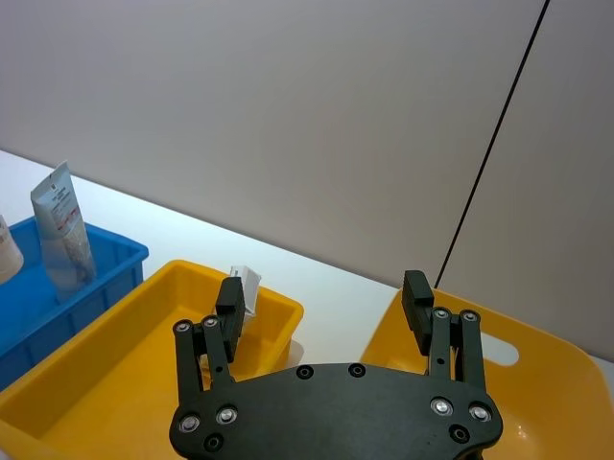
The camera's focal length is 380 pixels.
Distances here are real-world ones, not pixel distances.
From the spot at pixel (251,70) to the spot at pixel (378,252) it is 33.5 cm.
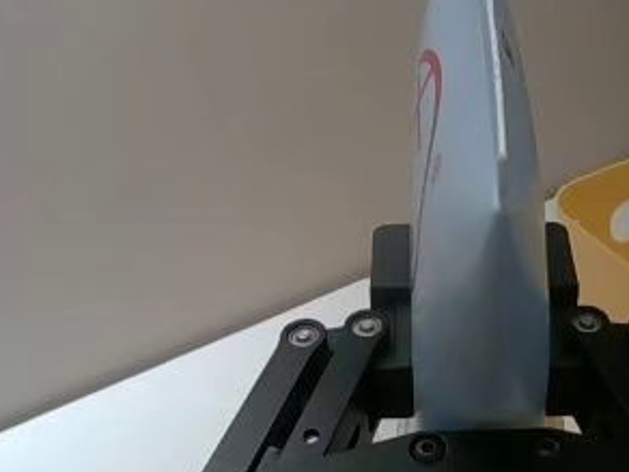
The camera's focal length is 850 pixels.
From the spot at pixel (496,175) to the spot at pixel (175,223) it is 47.8 cm.
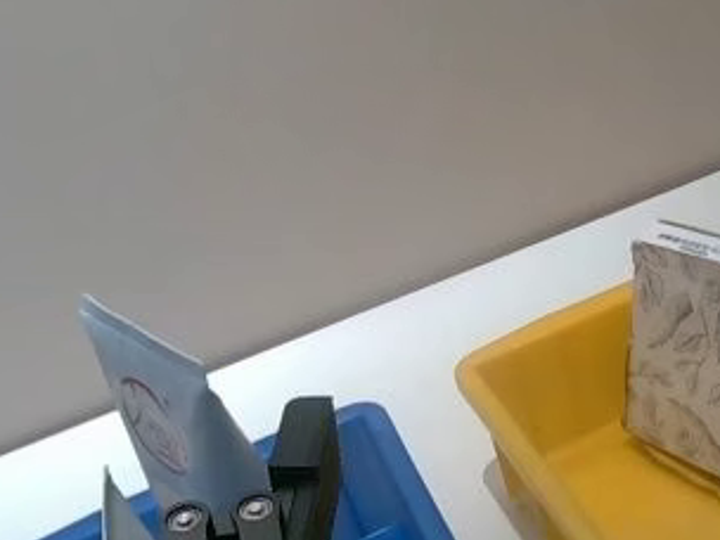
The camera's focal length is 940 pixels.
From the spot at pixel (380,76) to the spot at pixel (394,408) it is 19.8 cm.
